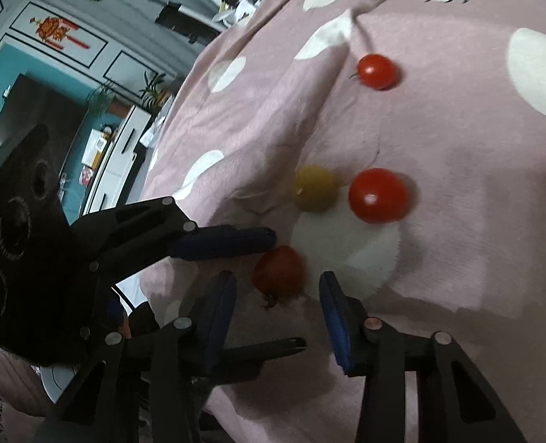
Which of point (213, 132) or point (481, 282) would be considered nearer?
point (481, 282)

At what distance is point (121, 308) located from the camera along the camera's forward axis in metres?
0.128

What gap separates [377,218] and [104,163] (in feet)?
7.017

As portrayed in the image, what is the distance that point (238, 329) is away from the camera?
147mm

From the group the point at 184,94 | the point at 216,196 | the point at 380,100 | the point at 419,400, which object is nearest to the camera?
the point at 419,400

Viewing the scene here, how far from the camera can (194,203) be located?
20.9 cm

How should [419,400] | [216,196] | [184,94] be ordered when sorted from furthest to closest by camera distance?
[184,94] > [216,196] > [419,400]

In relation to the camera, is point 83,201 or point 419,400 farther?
point 83,201

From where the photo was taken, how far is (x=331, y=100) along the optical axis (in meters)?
0.154

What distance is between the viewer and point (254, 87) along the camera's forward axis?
244 millimetres

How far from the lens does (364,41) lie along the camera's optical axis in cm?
14.2

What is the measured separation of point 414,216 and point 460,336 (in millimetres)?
66

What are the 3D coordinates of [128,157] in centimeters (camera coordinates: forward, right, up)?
(172.7, -122.8, 53.4)

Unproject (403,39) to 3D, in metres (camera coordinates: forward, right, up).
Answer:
(0.122, 0.097, 0.138)

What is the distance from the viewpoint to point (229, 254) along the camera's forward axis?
0.433 feet

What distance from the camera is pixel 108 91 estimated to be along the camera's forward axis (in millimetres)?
1519

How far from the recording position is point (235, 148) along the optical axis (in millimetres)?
223

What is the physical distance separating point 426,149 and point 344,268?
0.274 feet

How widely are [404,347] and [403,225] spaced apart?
0.215ft

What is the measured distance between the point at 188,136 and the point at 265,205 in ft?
0.697

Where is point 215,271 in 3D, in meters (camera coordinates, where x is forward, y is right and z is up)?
(0.159, -0.039, -0.034)

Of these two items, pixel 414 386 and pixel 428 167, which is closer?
pixel 414 386

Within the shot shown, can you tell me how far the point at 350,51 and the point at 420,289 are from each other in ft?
0.584
